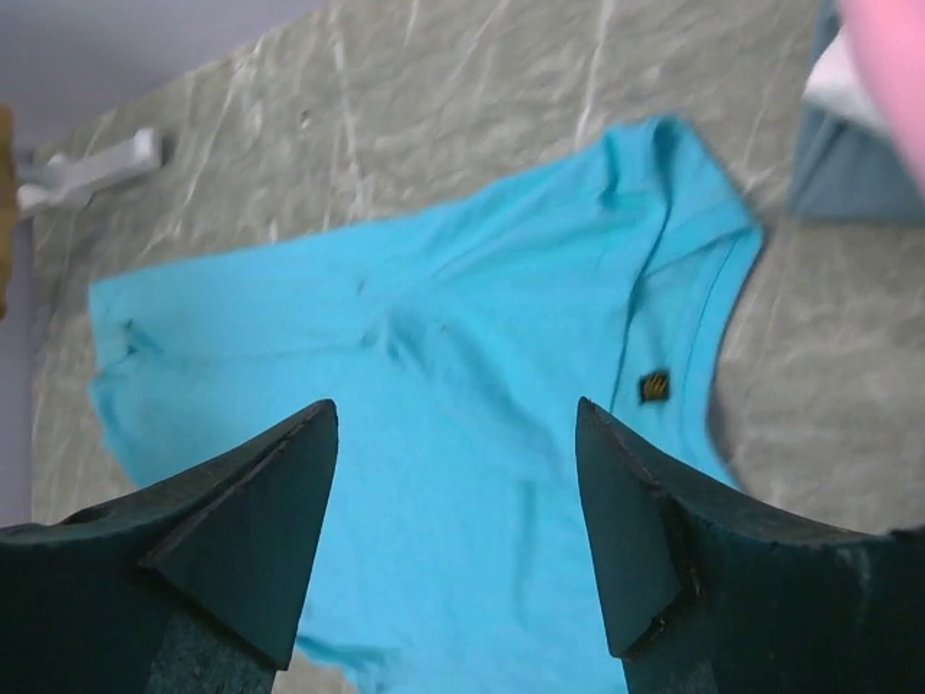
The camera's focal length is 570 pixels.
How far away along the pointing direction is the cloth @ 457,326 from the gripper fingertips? ~0.165 metres
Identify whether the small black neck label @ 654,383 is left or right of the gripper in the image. Right
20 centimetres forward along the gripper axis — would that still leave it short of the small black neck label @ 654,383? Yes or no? No
